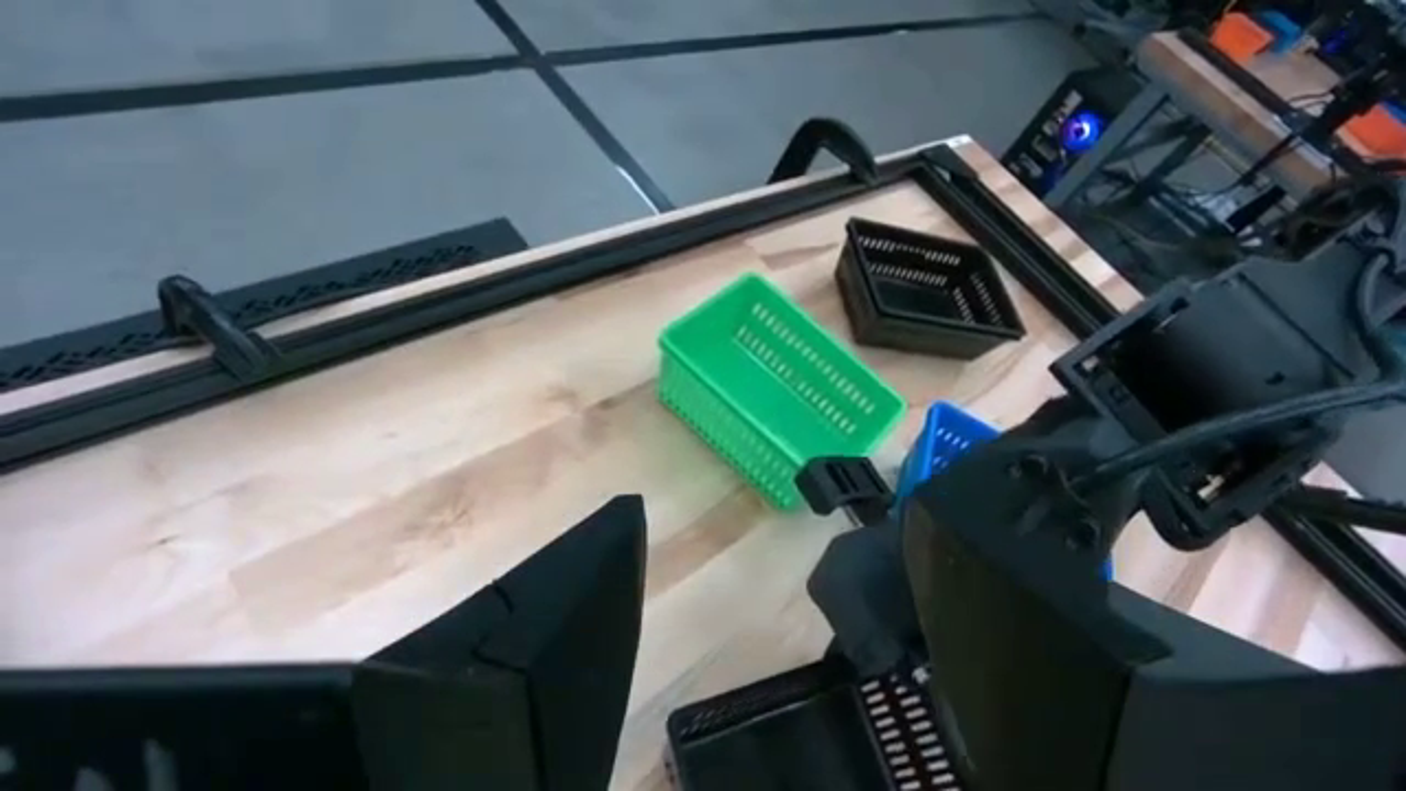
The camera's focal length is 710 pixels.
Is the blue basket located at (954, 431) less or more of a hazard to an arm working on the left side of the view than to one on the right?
Less
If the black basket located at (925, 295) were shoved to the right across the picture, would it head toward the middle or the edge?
The edge
